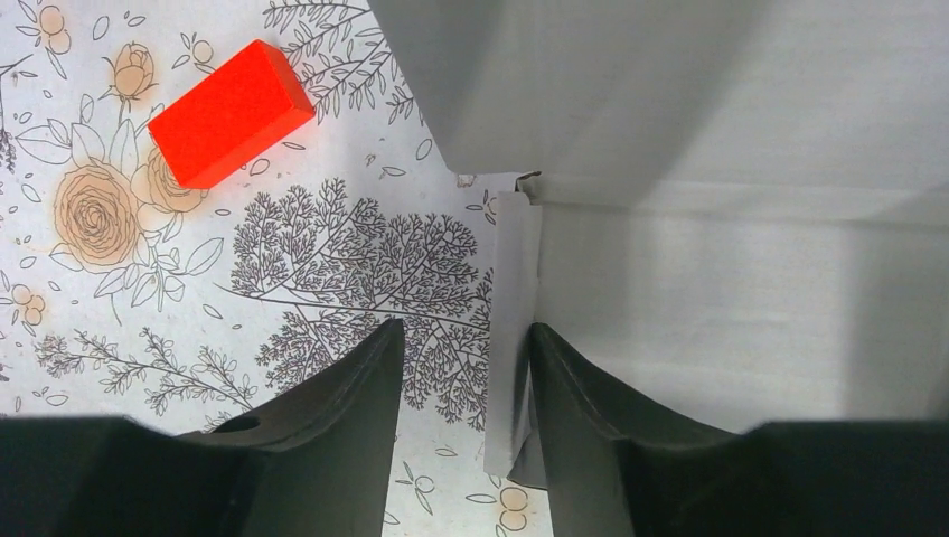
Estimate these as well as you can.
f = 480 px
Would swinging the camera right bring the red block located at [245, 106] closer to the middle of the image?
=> No
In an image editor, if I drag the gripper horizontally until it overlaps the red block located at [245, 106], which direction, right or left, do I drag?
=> Left
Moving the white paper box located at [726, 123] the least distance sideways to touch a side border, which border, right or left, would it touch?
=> Right
